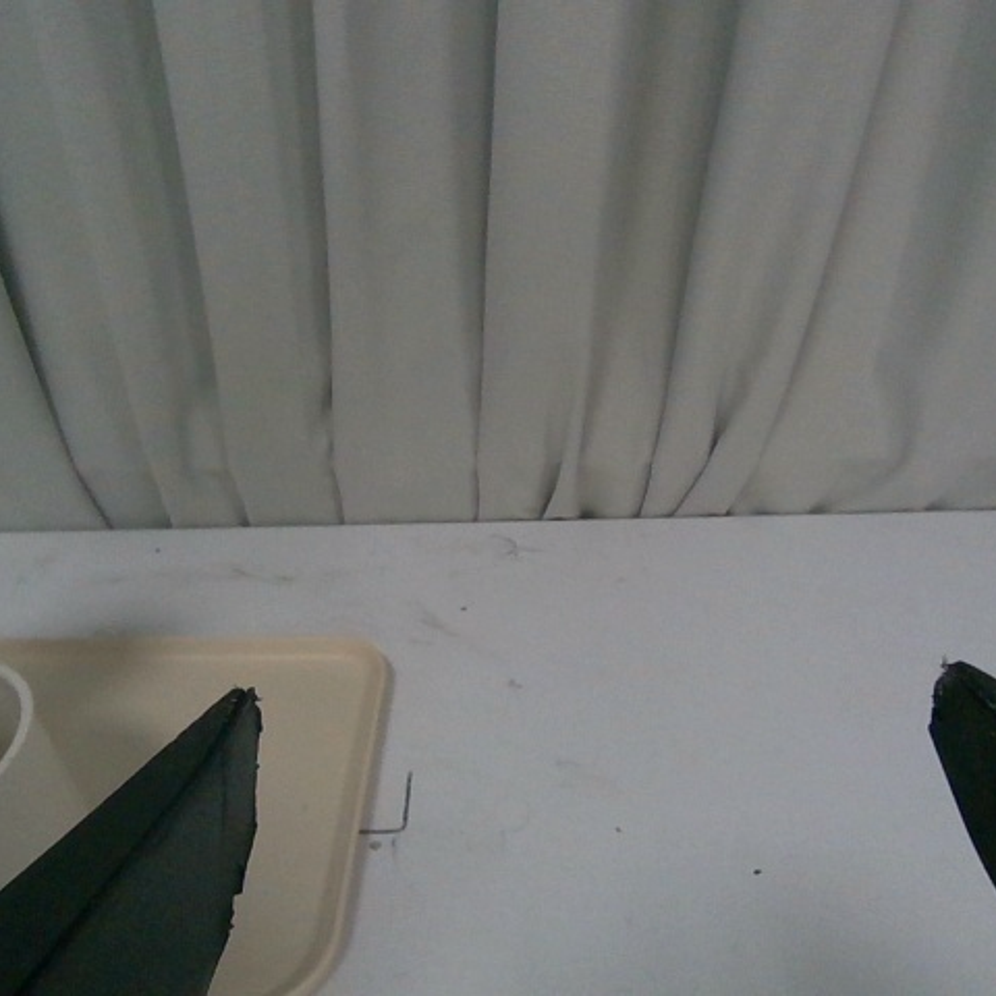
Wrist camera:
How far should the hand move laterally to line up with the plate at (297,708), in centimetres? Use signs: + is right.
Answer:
-12.1
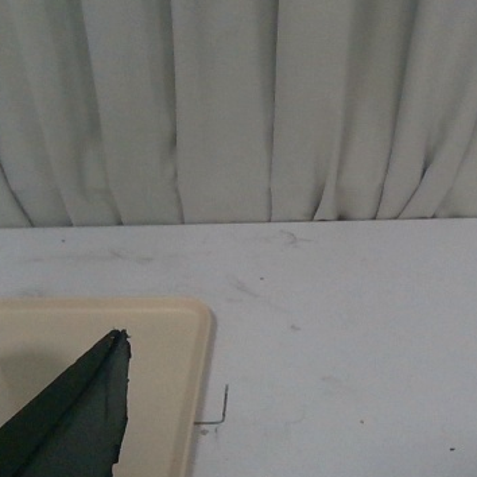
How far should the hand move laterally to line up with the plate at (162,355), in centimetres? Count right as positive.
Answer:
-11.1
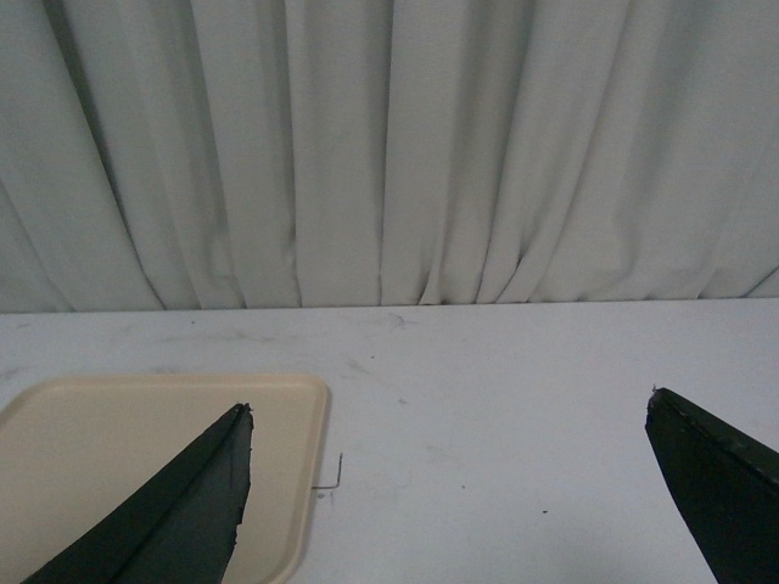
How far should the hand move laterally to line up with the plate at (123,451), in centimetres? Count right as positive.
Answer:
-24.8
